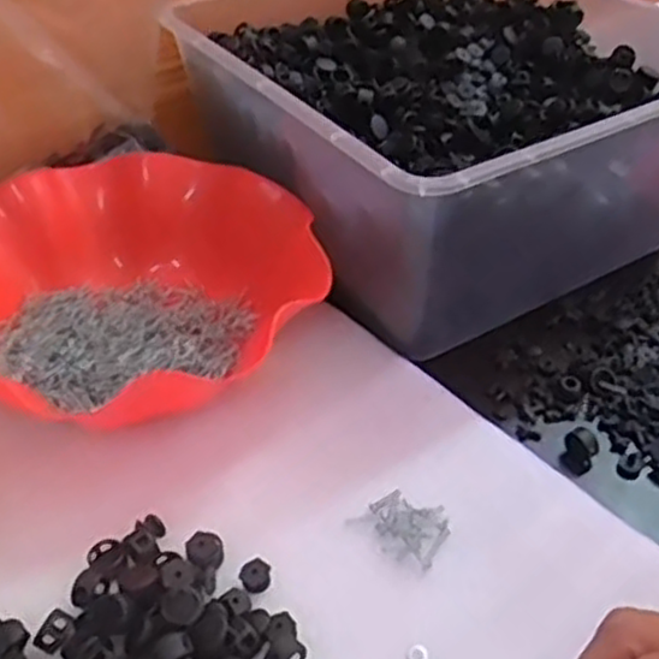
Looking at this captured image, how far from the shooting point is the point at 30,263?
541mm

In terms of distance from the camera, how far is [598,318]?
54.7cm

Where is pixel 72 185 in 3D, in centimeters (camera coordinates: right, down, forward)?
(-16.3, -9.2, 55.4)

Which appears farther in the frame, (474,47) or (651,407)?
(474,47)

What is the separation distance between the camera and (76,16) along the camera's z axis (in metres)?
0.539

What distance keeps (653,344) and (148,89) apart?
0.383m

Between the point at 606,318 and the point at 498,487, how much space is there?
175mm

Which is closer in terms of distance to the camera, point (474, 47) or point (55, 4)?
point (55, 4)

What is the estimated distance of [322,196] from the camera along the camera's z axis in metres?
0.506

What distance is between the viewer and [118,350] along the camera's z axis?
0.490 meters

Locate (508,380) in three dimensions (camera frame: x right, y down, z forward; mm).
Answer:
(107, 31, 508)

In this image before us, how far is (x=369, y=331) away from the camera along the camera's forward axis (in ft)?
1.746

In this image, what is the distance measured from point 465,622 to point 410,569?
0.035 meters

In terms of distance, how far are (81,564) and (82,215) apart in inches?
9.64

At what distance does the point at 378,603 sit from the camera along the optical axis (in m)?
0.383

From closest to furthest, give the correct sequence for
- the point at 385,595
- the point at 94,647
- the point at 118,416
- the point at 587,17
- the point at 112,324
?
the point at 94,647 → the point at 385,595 → the point at 118,416 → the point at 112,324 → the point at 587,17

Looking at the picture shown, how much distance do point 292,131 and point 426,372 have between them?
0.518ft

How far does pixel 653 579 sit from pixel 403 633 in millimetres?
119

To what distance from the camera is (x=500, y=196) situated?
452 millimetres

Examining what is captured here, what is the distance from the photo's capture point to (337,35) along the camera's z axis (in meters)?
0.637

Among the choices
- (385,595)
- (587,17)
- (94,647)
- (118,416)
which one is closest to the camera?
(94,647)

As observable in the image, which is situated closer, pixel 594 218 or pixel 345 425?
pixel 345 425

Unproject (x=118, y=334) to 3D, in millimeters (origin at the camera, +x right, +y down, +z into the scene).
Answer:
(-122, 3, 502)
